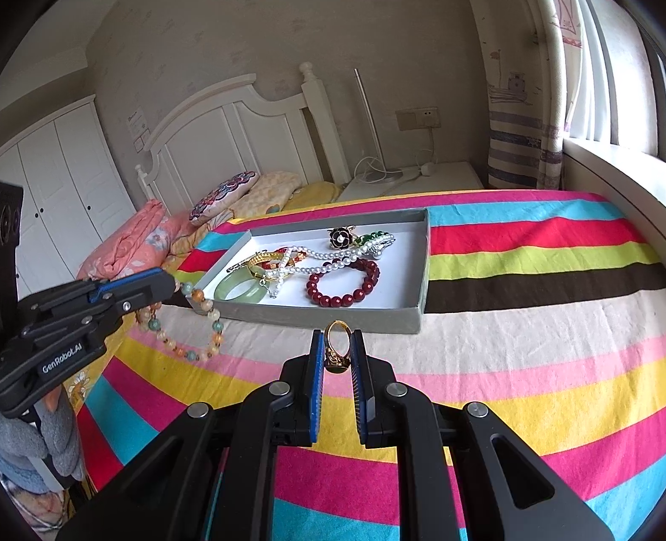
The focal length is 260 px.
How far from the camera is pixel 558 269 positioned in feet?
0.65

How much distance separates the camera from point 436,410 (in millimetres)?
65

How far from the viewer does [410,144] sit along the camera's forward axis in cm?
96.4

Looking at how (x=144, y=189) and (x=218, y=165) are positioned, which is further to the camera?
(x=144, y=189)

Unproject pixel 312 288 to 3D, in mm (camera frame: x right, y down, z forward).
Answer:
(-21, 19, 276)

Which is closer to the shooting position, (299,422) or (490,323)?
(299,422)

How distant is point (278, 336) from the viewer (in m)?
0.25

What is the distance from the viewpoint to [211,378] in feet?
0.74

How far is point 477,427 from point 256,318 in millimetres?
246

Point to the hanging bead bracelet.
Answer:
(194,330)

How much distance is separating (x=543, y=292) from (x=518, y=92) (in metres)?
0.66

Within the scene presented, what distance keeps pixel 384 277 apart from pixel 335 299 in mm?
59

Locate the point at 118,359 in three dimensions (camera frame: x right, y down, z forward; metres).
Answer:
(-0.345, 0.140, 0.295)

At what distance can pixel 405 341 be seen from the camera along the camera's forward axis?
0.666 feet

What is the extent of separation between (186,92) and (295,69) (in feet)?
2.31

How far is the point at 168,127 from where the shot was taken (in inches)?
45.71

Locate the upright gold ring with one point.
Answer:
[337, 347]

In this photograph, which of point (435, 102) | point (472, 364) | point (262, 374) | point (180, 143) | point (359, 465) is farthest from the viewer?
point (180, 143)

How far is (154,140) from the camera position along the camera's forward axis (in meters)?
1.25
